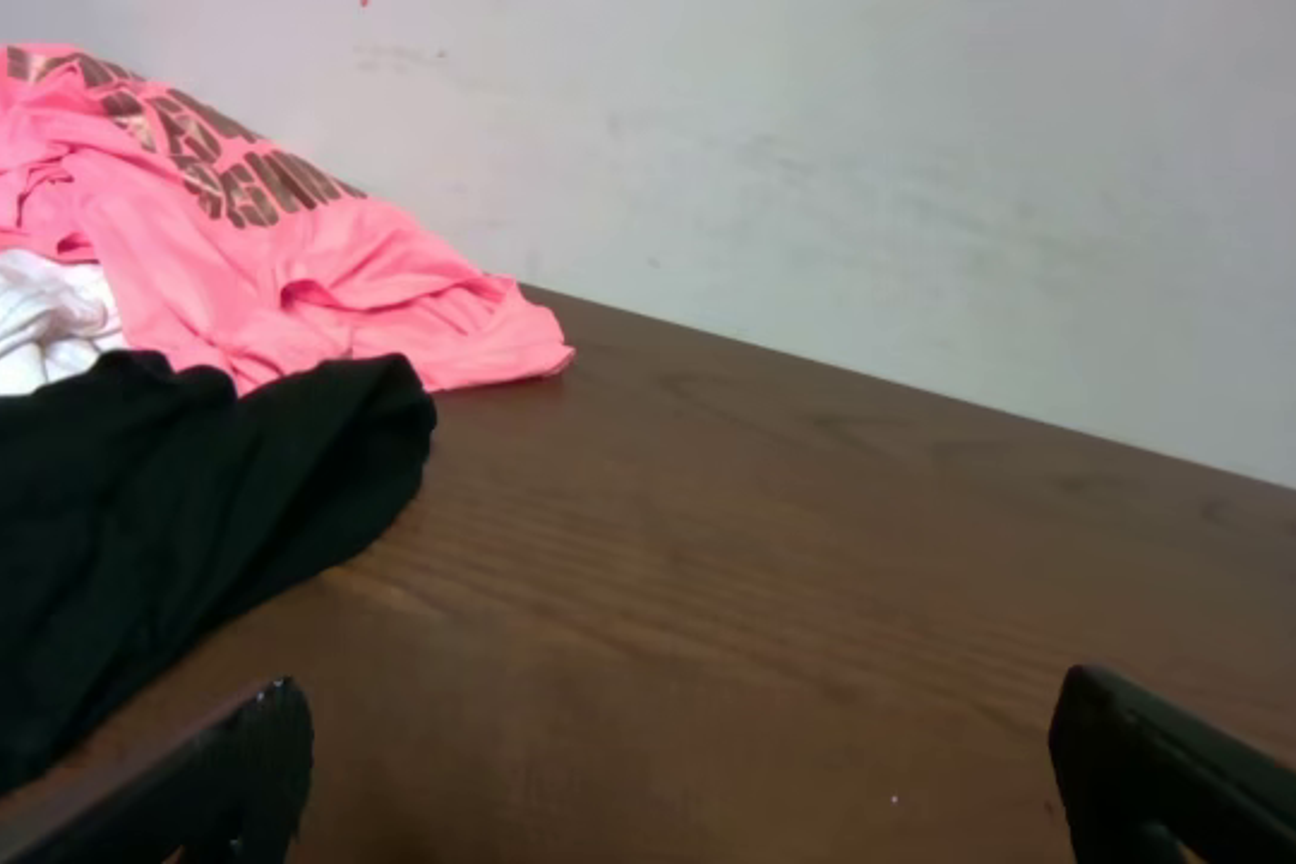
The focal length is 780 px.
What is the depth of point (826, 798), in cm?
29.2
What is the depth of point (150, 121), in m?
0.495
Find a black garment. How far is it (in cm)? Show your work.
Pixel: (118, 502)
Edge pixels: (2, 399), (179, 653)
Size in the image = sqrt((179 - 2)**2 + (653 - 399)**2) = 310 px
Physical size ~ 10.4 cm
Depth = focal length * physical size / size in the image = 780 * 10.4 / 310 = 26.2 cm
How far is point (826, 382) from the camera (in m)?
0.612
